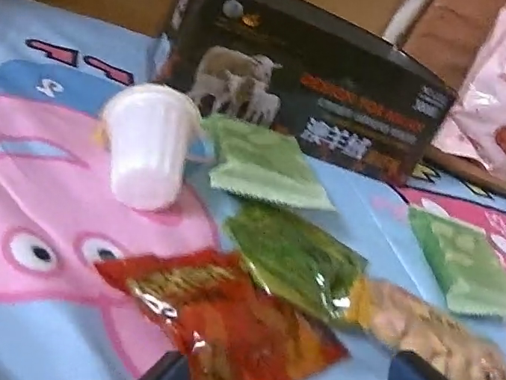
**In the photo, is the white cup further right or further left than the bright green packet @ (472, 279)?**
Left

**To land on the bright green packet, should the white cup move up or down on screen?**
Down

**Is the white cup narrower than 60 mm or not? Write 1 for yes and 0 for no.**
1

